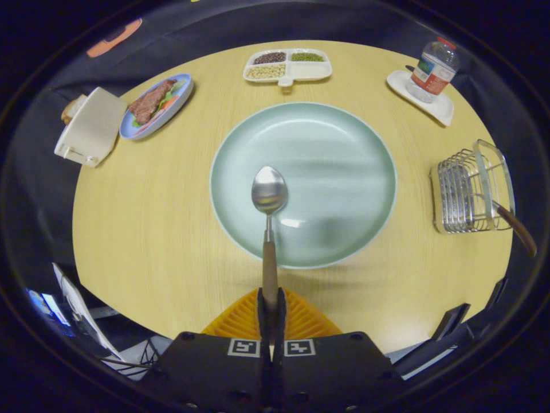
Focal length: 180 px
### Camera distance of the green plate at (x=341, y=148) in centimeters? Roughly is fine.
20 centimeters

### Camera distance of point (x=201, y=299) in centimeters? Roughly is fine.
20 centimeters

### Camera distance of point (x=278, y=199) in centimeters? Roughly is fine.
19 centimeters

### Camera distance of point (x=136, y=297) in centimeters? Roughly is fine.
22 centimeters

